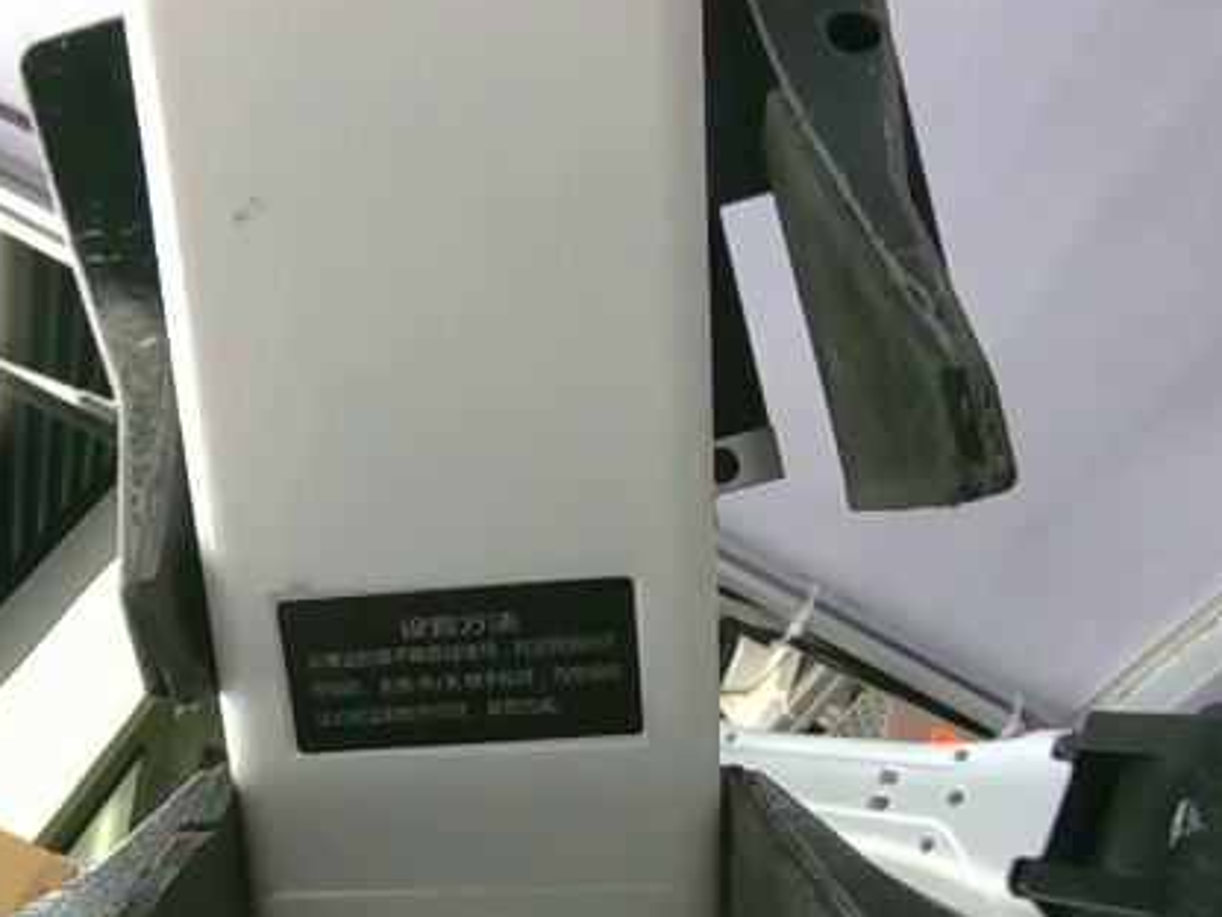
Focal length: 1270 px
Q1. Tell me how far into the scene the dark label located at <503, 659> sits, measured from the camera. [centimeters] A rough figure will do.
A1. 13 cm.

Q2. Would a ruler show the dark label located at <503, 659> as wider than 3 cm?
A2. No.

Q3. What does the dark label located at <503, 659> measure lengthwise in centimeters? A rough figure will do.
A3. 4 cm.

